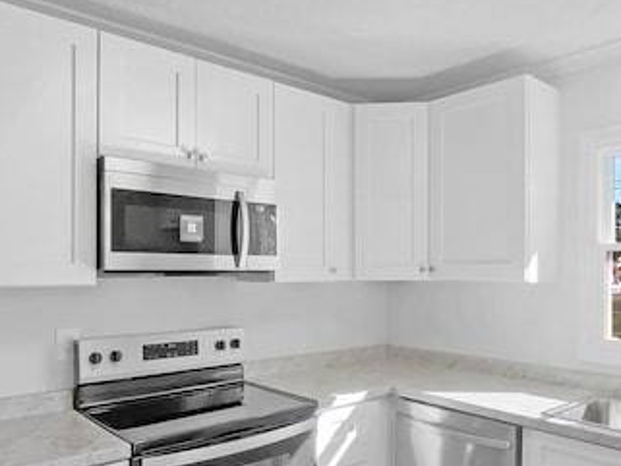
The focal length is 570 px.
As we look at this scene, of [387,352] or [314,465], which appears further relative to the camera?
[387,352]

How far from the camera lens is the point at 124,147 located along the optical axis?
6.88 feet

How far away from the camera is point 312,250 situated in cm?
266

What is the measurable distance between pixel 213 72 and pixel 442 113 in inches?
44.0

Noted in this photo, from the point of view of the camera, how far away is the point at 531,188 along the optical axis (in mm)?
2476

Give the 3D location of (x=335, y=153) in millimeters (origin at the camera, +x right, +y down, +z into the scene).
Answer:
(129, -370, 2798)

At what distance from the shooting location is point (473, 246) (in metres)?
2.63

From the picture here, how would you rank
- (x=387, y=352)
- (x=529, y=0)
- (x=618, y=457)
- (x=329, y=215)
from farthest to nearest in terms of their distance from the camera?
(x=387, y=352)
(x=329, y=215)
(x=529, y=0)
(x=618, y=457)

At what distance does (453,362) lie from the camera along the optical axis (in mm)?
3048

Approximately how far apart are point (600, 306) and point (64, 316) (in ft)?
7.55

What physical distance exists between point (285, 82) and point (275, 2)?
2.74 ft

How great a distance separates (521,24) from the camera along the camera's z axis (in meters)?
2.31

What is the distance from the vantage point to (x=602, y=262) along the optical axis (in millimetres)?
2539

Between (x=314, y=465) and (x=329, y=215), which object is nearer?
(x=314, y=465)

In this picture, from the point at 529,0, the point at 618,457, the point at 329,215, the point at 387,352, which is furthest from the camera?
the point at 387,352

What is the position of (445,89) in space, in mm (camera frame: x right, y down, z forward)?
(745, -764, 3164)

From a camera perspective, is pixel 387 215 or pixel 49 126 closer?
pixel 49 126

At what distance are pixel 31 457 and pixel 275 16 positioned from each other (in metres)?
1.76

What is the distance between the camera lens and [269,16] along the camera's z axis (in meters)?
2.30

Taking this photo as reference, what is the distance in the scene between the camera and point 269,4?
2.20 m

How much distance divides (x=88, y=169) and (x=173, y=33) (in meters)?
0.78

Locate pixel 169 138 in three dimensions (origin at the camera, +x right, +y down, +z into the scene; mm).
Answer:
(-525, -344, 2214)

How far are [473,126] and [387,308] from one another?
4.27 feet
